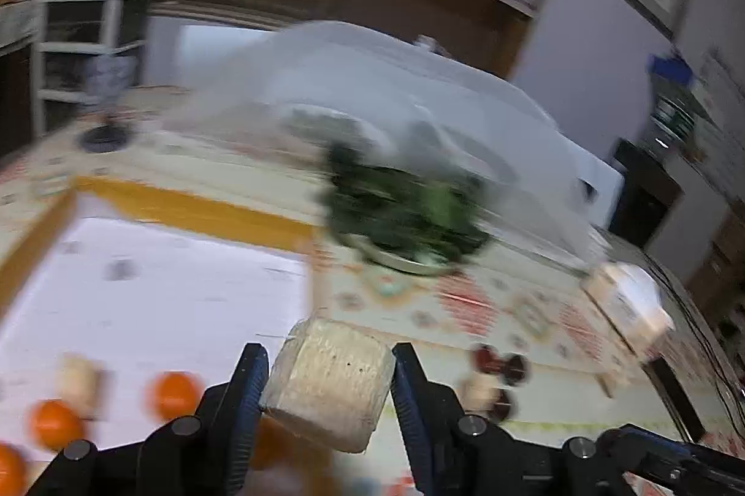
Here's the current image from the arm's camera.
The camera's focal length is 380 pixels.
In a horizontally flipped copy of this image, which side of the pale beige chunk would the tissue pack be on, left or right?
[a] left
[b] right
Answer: a
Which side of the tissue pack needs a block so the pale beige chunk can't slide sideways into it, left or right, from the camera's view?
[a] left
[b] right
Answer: a
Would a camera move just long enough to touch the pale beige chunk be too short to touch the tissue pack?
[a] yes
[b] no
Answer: a
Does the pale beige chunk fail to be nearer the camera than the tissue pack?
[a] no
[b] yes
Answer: a
